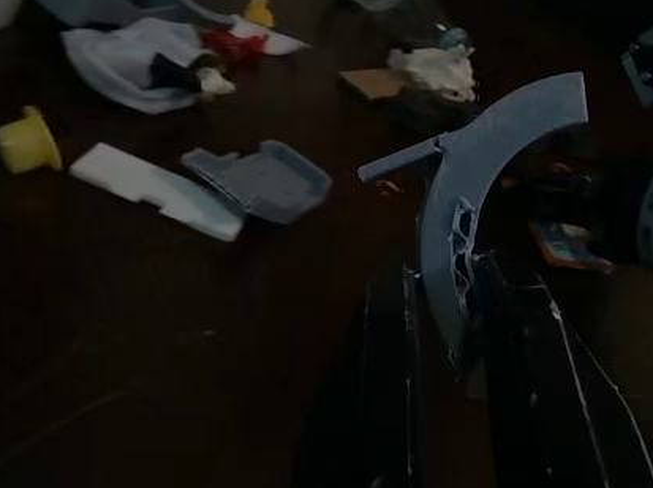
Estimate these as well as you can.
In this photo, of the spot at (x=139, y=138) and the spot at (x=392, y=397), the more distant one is the spot at (x=139, y=138).
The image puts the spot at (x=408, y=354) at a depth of 3.2 inches.
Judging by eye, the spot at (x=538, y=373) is 2.9 inches from the camera.
